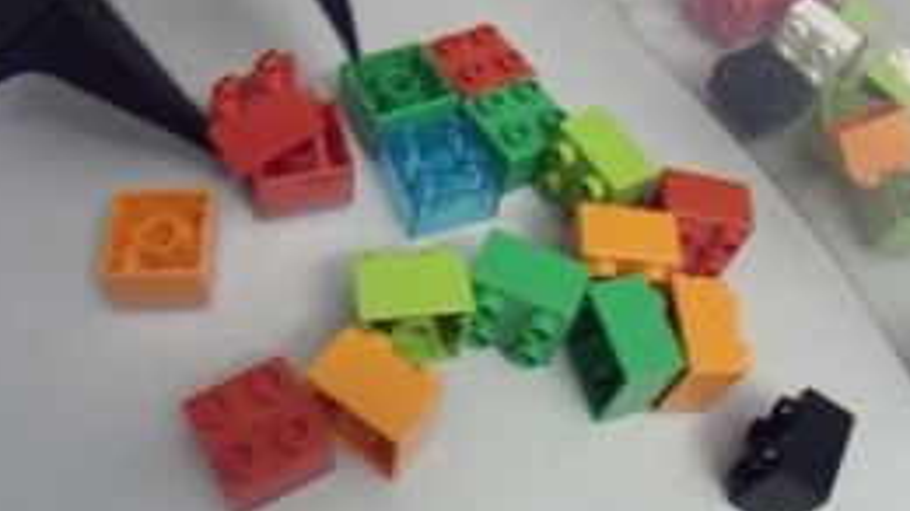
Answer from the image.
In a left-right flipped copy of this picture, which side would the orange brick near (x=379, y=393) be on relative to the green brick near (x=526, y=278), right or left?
Right.
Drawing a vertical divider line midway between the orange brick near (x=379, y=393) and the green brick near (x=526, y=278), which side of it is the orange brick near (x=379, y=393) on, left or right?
Left.
